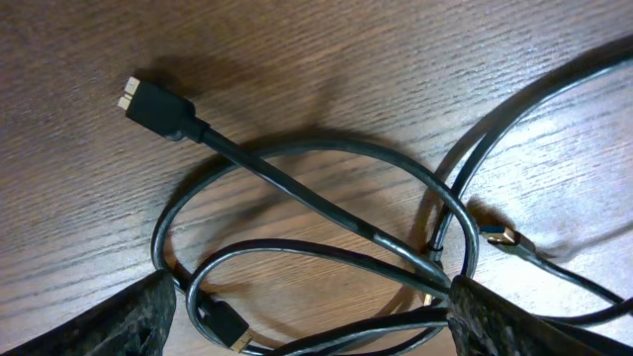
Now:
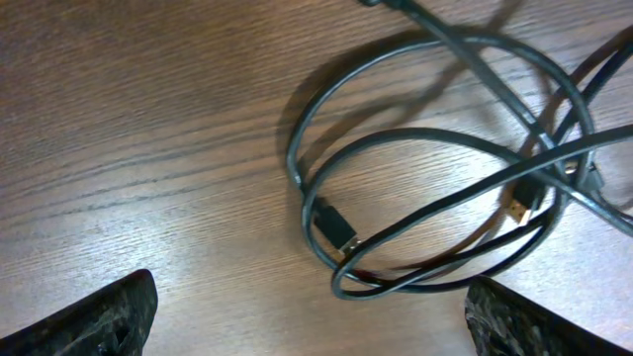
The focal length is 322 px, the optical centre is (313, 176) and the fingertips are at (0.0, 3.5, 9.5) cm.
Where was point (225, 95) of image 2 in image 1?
[75, 218]
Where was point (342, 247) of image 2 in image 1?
[235, 345]
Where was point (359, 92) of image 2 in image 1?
[213, 201]
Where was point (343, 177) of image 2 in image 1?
[226, 274]
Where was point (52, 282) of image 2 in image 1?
out of view
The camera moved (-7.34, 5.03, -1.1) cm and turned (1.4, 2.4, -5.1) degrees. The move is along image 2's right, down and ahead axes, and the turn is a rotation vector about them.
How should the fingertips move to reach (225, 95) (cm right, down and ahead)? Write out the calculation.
In image 1: (75, 218)
Lens distortion: small
Without the rotation = (75, 218) rotated by (-1.4, -2.4, 5.1) degrees = (49, 205)
Shift in x = 49 - 225 = -176 px
Pixels from centre = 49 - 313 = -264 px
Depth = (focal length · move right - pixels from centre · move ahead) / shift = (322 · (-7.34) - (-264) · (-1.1)) / (-176) = (-2363.48 - 290.4) / (-176) = -2653.88 / (-176) = 15.1 cm
Right of the camera = (x - centre x) · depth / focal length = (225 - 313) · 15.1 / 322 = -4.1 cm
Down from the camera = (y - centre y) · depth / focal length = (95 - 176) · 15.1 / 322 = -3.8 cm
Offset = (right, down, depth) - fingertips = (-4.1, -3.8, 15.1) - (0.0, 3.5, 9.5) = (-4.1, -7.3, 5.6) cm
Is that point where the fingertips would close? no
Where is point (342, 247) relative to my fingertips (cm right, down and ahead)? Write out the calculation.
In image 1: (235, 345)
Lens distortion: small
Without the rotation = (235, 345) rotated by (-1.4, -2.4, 5.1) degrees = (204, 349)
Shift in x = 204 - 342 = -138 px
Pixels from centre = 204 - 313 = -109 px
Depth = (focal length · move right - pixels from centre · move ahead) / shift = (322 · (-7.34) - (-109) · (-1.1)) / (-138) = (-2363.48 - 119.9) / (-138) = -2483.38 / (-138) = 18.0 cm
Right of the camera = (x - centre x) · depth / focal length = (342 - 313) · 18.0 / 322 = 1.6 cm
Down from the camera = (y - centre y) · depth / focal length = (247 - 176) · 18.0 / 322 = 4.0 cm
Offset = (right, down, depth) - fingertips = (1.6, 4.0, 18.0) - (0.0, 3.5, 9.5) = (1.6, 0.5, 8.5) cm
Is that point where the fingertips would close? no
